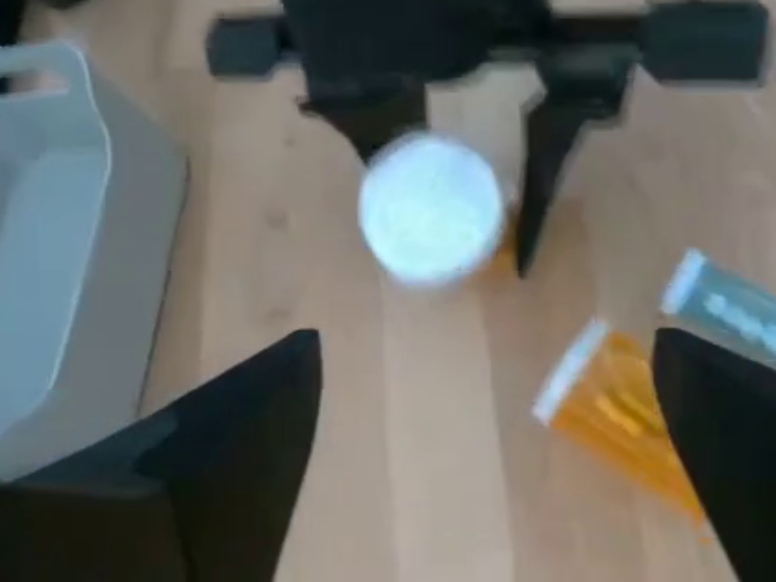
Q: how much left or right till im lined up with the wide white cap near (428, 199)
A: That's 1.3 centimetres left.
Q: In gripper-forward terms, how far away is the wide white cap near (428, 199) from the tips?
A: Approx. 8.1 centimetres.
